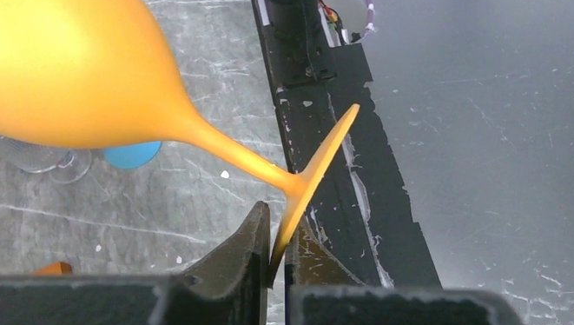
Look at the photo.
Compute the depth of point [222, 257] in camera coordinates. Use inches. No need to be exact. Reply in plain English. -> The camera is separated from point [222, 257] by 4 inches.
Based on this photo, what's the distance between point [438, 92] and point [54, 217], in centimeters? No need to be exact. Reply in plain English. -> A straight line from point [438, 92] to point [54, 217] would be 48 centimeters long.
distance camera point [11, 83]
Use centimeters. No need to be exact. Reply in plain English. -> From the lens, point [11, 83] is about 11 centimeters away.
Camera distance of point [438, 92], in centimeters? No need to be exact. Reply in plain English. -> Point [438, 92] has a depth from the camera of 45 centimeters.
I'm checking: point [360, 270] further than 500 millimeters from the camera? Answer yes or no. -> No
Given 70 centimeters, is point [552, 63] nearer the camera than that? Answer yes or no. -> Yes
